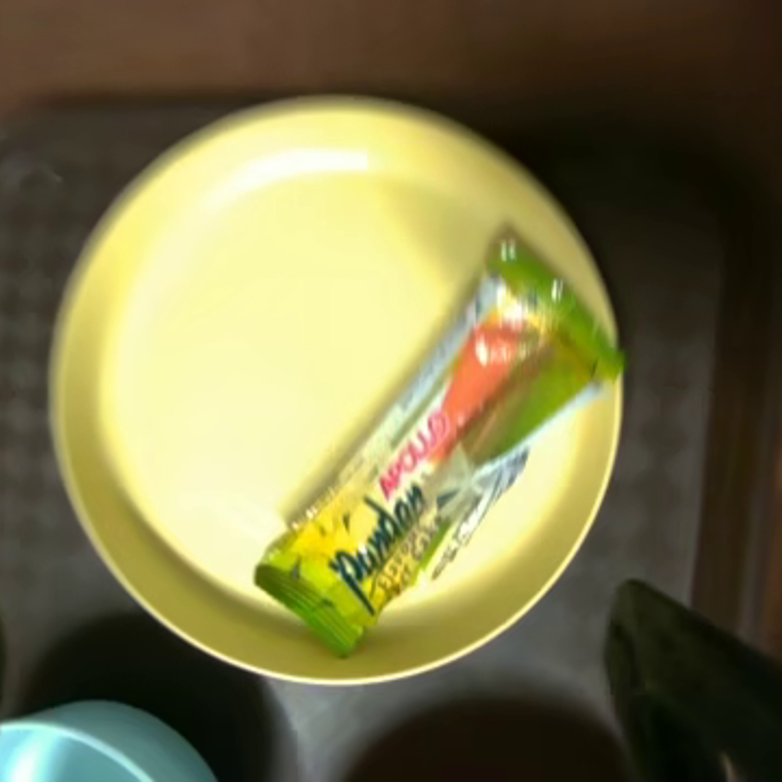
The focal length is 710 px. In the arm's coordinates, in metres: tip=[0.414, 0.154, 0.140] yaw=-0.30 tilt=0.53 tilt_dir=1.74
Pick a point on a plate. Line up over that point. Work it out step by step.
Plate: at (285, 253)
Spot straight below the gripper: (400, 515)
Gap right in the picture ≈ -0.041 m
Gap up in the picture ≈ 0.088 m
Picture right, in the arm's axes = (cos(yaw), sin(yaw)) = (cos(-0.30), sin(-0.30)) = (0.955, -0.296)
Picture up, in the arm's axes = (-sin(yaw), cos(yaw)) = (0.296, 0.955)
Move = gap right * picture right + gap up * picture up = -0.041 * (0.955, -0.296) + 0.088 * (0.296, 0.955) = (-0.013, 0.096) m
New position = tip + move = (0.414, 0.154) + (-0.013, 0.096) = (0.401, 0.250) m
Length of the move = sqrt((-0.013)^2 + 0.096^2) = 0.097 m
Lined up to begin with (within 0.02 m)? 0.097 >= 0.02, so no
